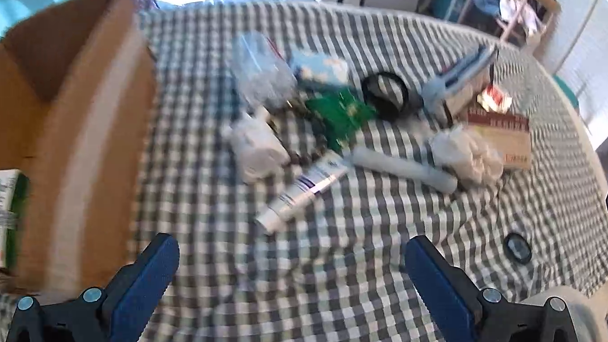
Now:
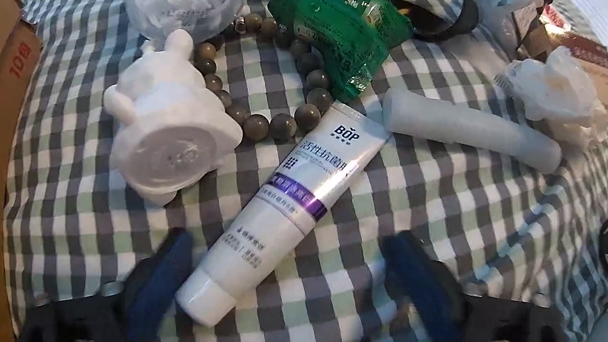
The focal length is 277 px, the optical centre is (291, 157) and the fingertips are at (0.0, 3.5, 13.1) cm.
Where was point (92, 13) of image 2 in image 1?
[197, 75]
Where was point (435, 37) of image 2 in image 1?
[389, 117]
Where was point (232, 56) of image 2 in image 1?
[283, 121]
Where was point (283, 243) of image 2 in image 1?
[302, 202]
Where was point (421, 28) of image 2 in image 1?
[382, 113]
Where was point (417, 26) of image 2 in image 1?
[380, 111]
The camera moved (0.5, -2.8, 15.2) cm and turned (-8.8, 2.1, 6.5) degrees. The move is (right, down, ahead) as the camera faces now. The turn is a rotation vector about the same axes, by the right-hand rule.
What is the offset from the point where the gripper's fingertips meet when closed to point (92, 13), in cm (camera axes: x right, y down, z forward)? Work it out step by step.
In image 1: (197, 75)
Lens distortion: too large to triangulate
Depth by eye ≈ 14.8 cm
Right of the camera ≈ -15.2 cm
Down from the camera ≈ -11.0 cm
From the fingertips = (right, down, depth) − fingertips = (-15.2, -11.0, 14.8) − (0.0, 3.5, 13.1) = (-15.2, -14.5, 1.7) cm
Would the fingertips close on that exact spot? no
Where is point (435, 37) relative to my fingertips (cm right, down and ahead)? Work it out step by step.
In image 1: (389, 117)
Lens distortion: too large to triangulate
Depth by eye ≈ 14.7 cm
Right of the camera ≈ 9.2 cm
Down from the camera ≈ -7.7 cm
From the fingertips = (right, down, depth) − fingertips = (9.2, -7.7, 14.7) − (0.0, 3.5, 13.1) = (9.2, -11.2, 1.6) cm
Would the fingertips close on that exact spot? no
